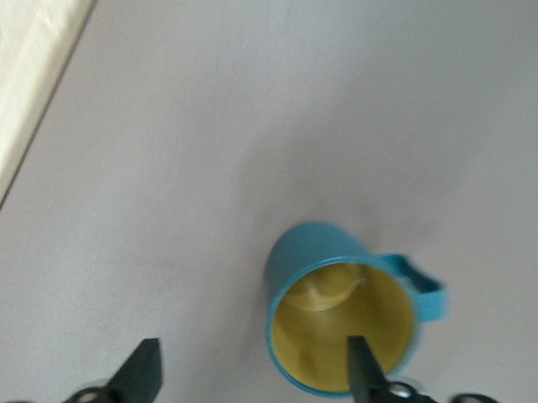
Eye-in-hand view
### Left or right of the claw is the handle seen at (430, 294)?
Right

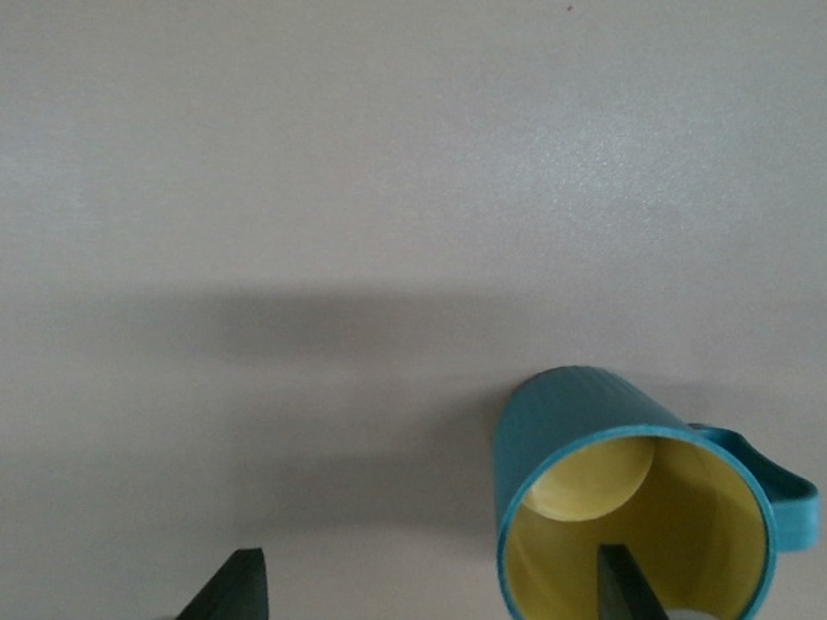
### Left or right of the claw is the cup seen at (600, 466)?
Right

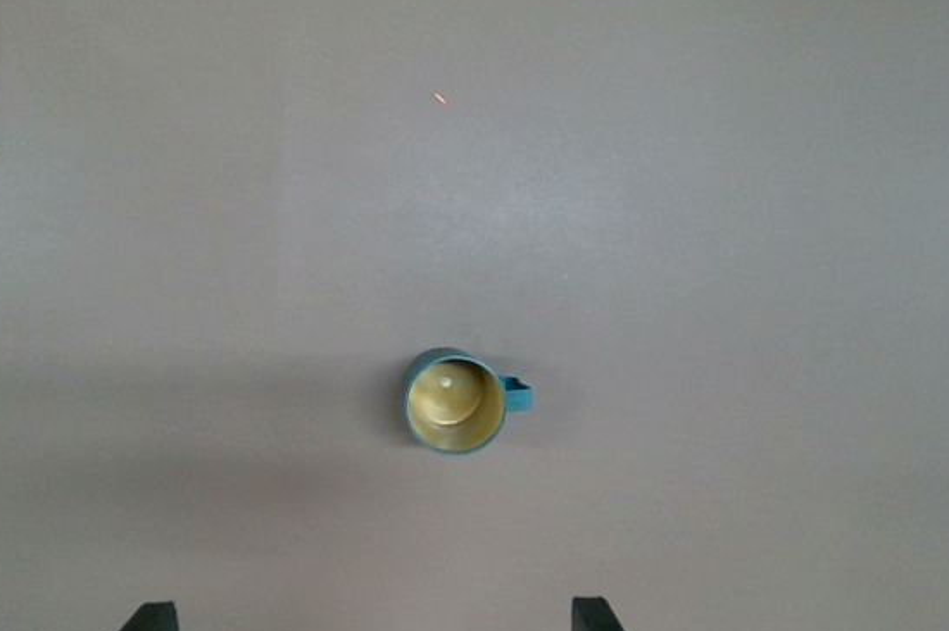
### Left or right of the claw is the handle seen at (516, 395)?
Right

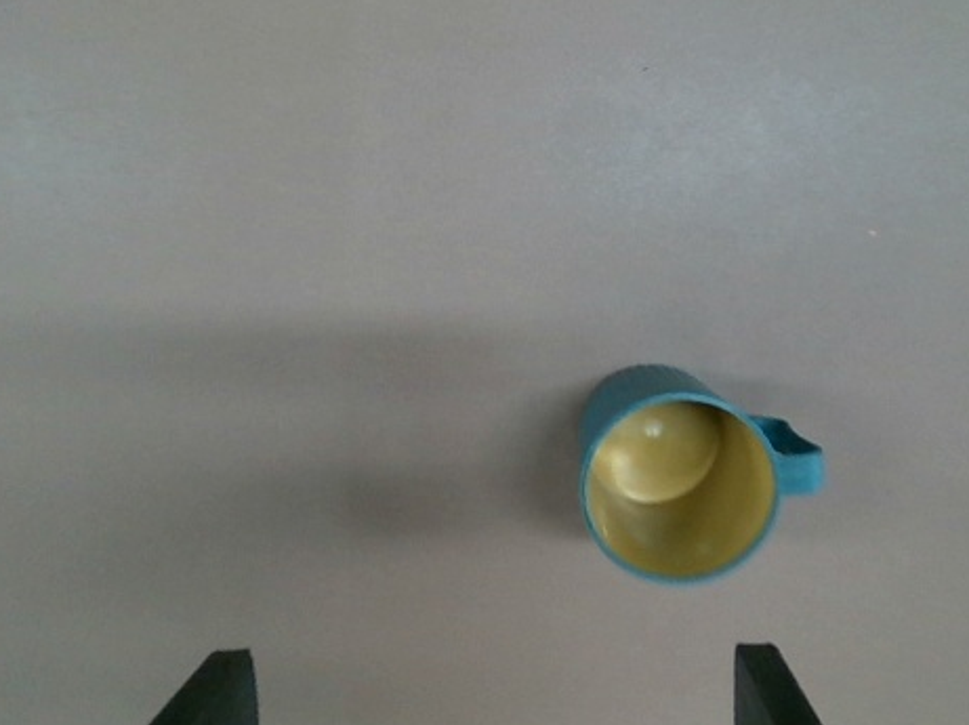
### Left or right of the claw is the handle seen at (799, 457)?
Right

